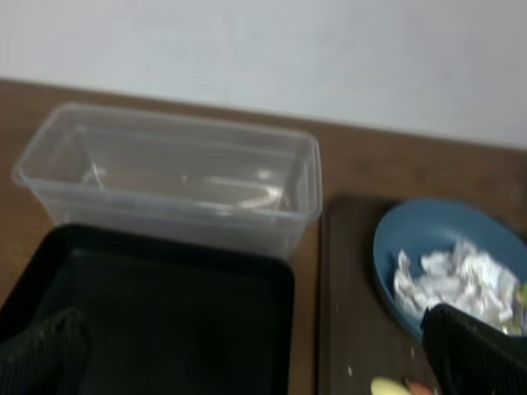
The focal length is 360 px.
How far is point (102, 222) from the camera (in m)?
0.388
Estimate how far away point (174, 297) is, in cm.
38.9
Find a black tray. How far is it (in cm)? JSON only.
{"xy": [183, 305], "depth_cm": 38.5}
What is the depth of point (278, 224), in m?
0.372
